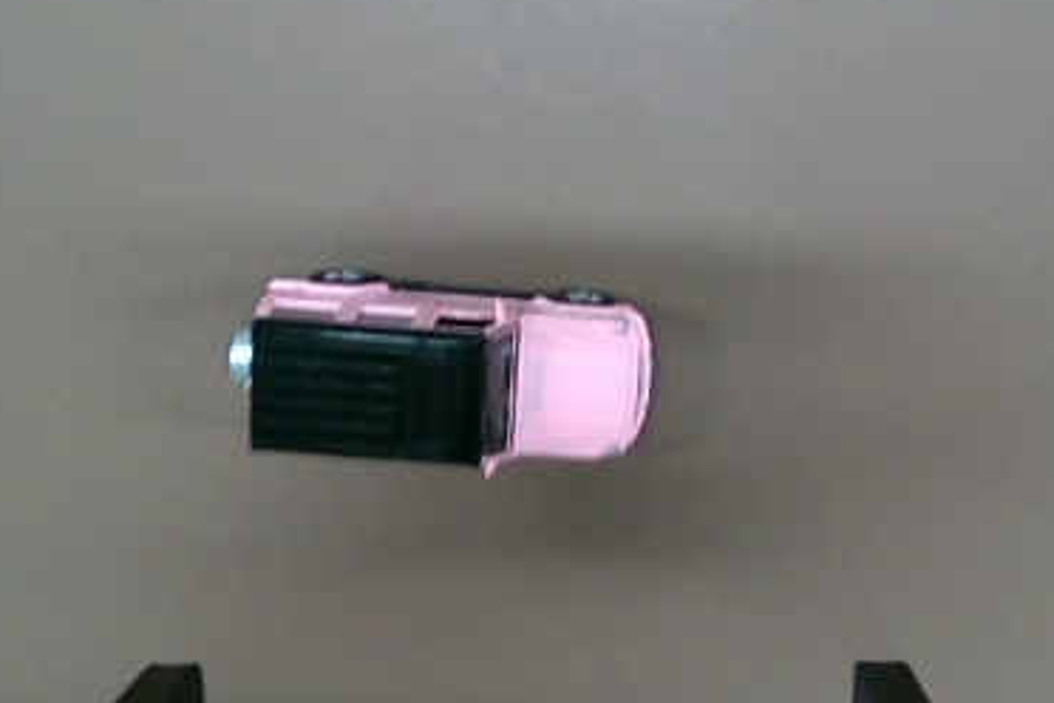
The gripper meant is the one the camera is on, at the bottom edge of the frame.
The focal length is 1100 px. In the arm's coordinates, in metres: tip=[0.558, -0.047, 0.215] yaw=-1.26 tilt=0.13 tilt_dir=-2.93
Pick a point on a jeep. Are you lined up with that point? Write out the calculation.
Jeep: at (443, 378)
Spot straight below the gripper: (576, 330)
Offset right in the picture ≈ -0.039 m
Offset up in the picture ≈ -0.008 m
Picture right, in the arm's axes = (cos(yaw), sin(yaw)) = (cos(-1.26), sin(-1.26)) = (0.306, -0.952)
Picture up, in the arm's axes = (-sin(yaw), cos(yaw)) = (0.952, 0.306)
Move = offset right · picture right + offset up · picture up = -0.039 · (0.306, -0.952) + (-0.008) · (0.952, 0.306) = (-0.020, 0.035) m
Target = tip + move = (0.558, -0.047) + (-0.020, 0.035) = (0.538, -0.012) m
Length of the move = √((-0.020)² + 0.035²) = 0.040 m
Lined up (within 0.02 m)? 0.040 ≥ 0.02, so no
